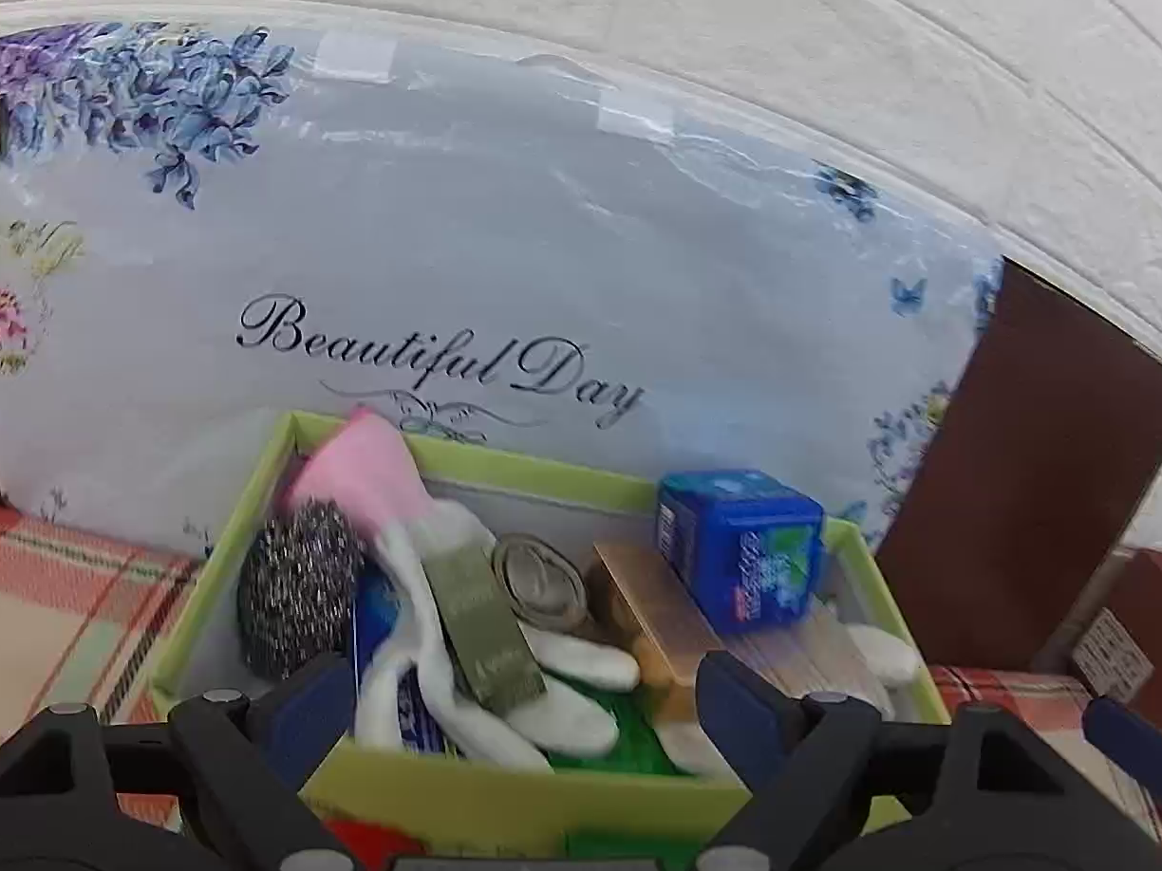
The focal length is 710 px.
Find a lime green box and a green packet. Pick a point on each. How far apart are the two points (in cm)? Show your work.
Lime green box: at (456, 805), depth ≈ 18.8 cm
Green packet: at (497, 668), depth ≈ 21.7 cm
Difference across the image ≈ 3.6 cm
Depth difference = 21.7 - 18.8 = 2.9 cm
Distance = √(difference across the image² + depth difference²) = √(3.6² + 2.9²) = 4.6 cm
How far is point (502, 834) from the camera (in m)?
0.199
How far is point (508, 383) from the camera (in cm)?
28.7
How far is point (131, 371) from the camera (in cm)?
27.8
